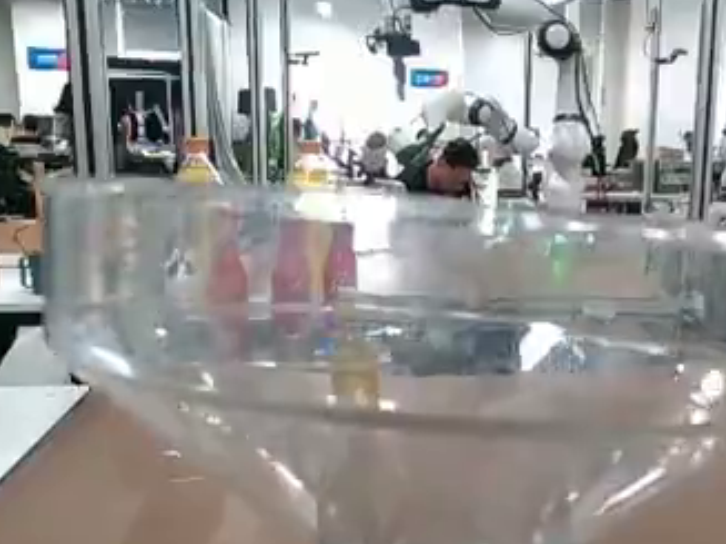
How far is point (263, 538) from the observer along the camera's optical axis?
0.838 meters

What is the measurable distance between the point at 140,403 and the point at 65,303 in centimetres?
1.6

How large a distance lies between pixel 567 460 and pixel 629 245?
0.026m

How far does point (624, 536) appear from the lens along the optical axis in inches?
31.90

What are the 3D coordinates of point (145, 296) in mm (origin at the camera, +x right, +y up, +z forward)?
(-25, -3, 107)

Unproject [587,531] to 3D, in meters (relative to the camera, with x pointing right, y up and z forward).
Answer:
(0.028, -0.033, 0.105)

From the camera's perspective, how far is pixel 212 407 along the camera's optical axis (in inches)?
4.04

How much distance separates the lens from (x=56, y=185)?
4.72 inches

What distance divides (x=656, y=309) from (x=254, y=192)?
49mm

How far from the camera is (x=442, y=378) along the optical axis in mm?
96

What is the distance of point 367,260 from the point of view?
0.325 ft

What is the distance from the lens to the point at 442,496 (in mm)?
101

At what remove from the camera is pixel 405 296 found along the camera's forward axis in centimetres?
9.8

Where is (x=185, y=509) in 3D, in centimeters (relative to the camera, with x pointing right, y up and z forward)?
(-18.0, -24.6, 91.1)

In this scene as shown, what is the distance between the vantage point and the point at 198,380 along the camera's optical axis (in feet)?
0.337

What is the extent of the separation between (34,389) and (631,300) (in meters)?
1.375
